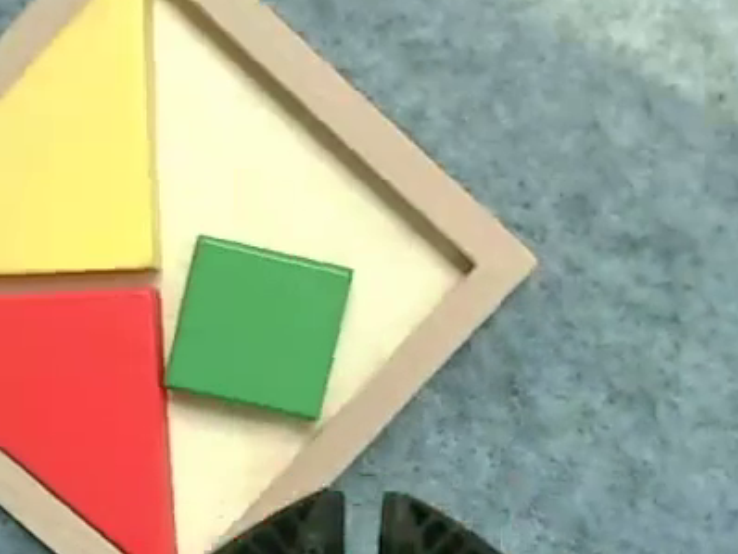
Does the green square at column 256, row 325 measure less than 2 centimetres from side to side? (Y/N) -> N
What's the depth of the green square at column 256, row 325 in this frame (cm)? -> About 18.4 centimetres.
